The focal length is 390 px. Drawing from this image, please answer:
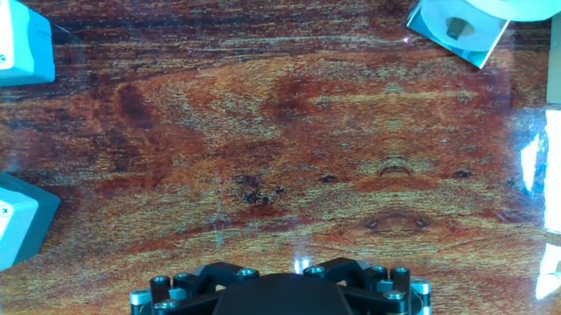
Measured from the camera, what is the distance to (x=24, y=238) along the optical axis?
1.285 feet

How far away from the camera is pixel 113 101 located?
442 mm

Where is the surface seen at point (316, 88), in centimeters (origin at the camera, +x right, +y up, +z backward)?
(3.7, 8.4, -44.7)

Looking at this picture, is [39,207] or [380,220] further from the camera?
[380,220]

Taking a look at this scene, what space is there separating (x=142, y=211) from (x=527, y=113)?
17.66 inches

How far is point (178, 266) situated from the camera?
44.6cm

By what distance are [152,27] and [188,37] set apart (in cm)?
4.1

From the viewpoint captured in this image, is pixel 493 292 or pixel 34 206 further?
pixel 493 292

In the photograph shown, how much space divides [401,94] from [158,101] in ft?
0.899

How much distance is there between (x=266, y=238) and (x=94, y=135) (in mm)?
224

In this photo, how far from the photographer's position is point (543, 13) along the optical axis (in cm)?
38.6

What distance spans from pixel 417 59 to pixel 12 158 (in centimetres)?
46.6

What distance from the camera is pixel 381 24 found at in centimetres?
44.6

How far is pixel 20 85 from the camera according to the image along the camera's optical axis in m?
0.438

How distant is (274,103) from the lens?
44.6 cm

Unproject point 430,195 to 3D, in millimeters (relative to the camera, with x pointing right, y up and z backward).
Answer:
(167, -37, -451)

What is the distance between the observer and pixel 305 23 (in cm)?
44.4

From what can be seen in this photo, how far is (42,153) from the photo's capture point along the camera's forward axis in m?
0.441

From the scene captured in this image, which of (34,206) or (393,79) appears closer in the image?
(34,206)

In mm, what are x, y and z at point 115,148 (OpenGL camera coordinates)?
(-188, 17, -443)

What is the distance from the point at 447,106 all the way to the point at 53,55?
1.455 ft
